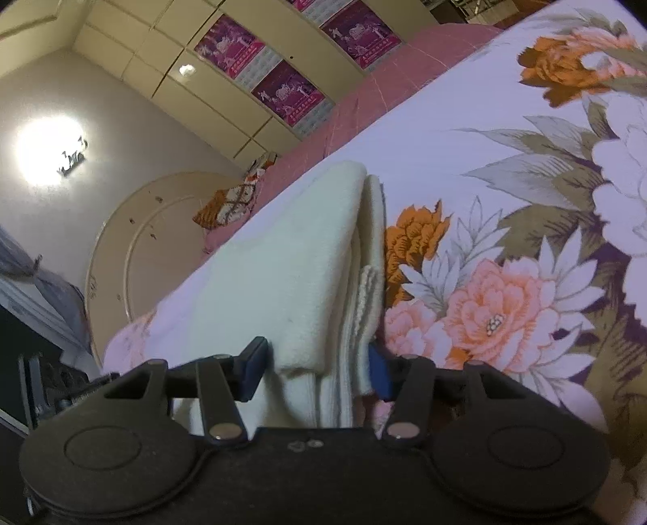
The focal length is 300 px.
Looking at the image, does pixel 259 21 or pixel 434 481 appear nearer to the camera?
pixel 434 481

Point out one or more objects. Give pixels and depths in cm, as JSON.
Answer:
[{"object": "patterned cushion", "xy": [226, 206], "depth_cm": 181.3}]

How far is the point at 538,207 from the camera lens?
11.0cm

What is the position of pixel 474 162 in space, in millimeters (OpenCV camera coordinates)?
(94, -69, 155)

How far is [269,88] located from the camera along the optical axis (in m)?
1.977

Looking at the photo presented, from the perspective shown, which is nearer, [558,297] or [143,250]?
[558,297]

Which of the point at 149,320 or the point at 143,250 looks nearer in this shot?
the point at 149,320

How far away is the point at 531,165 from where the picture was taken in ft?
0.398

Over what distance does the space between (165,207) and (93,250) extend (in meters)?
0.577

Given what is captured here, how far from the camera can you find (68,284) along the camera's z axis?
1.035 m

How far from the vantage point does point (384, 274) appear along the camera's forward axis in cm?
16.3

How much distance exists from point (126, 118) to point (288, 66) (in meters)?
1.295

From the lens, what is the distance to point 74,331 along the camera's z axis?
3.303 feet

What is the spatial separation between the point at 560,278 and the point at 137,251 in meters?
1.705

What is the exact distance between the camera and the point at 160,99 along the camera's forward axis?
1976 mm

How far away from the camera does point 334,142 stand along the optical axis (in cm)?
117.2

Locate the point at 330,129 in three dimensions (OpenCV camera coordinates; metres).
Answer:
(0.057, -0.723, 1.359)

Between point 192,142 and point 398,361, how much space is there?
8.555 feet
